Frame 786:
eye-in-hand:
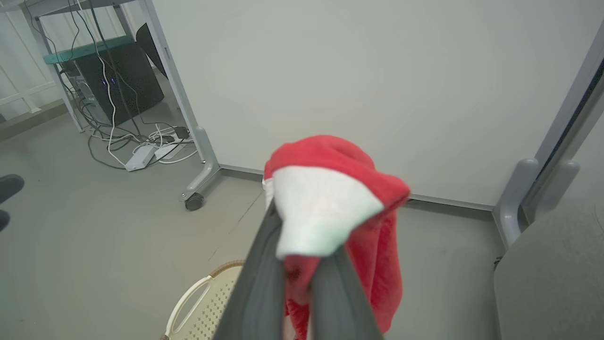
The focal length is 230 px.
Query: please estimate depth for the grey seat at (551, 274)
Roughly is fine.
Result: 11 in
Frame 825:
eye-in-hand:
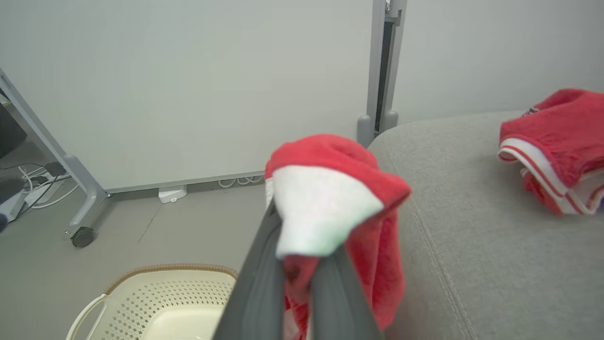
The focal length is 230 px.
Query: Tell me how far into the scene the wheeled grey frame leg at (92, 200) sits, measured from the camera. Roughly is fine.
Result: 30 in
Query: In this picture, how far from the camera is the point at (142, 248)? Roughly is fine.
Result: 27 in
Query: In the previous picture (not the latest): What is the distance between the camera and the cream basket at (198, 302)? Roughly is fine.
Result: 17 in
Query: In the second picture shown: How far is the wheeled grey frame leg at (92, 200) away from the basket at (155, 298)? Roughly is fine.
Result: 20 in
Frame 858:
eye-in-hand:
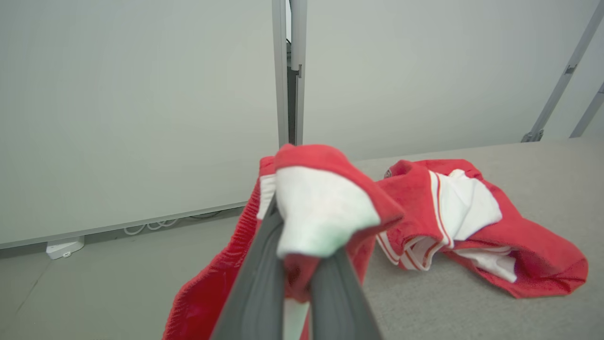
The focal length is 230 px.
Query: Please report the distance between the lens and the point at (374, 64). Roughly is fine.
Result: 25 in
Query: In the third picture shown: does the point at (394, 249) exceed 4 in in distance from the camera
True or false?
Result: True
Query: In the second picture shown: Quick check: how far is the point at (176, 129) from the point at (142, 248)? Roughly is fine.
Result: 15 in
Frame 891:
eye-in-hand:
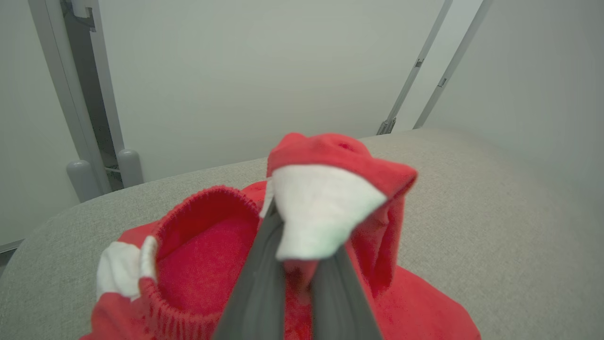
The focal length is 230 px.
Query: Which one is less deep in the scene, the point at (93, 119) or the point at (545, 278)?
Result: The point at (545, 278)
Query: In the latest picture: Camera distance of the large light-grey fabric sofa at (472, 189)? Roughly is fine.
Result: 16 in
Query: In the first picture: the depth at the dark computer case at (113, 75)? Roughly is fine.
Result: 54 in
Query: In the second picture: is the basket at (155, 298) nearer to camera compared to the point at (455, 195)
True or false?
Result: False
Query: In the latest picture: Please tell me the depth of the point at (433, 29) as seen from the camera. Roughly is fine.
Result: 34 in
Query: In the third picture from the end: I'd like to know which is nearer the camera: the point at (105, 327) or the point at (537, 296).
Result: The point at (537, 296)
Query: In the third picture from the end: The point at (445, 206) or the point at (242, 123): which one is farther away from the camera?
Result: The point at (242, 123)
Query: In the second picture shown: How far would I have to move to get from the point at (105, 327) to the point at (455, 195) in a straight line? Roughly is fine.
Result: 25 in
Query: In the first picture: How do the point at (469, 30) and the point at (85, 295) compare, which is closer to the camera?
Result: The point at (469, 30)
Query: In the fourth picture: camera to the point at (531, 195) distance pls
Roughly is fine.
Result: 18 in
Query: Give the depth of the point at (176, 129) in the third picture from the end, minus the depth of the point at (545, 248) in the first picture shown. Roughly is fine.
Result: 15 in
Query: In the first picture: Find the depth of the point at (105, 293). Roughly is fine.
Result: 24 in
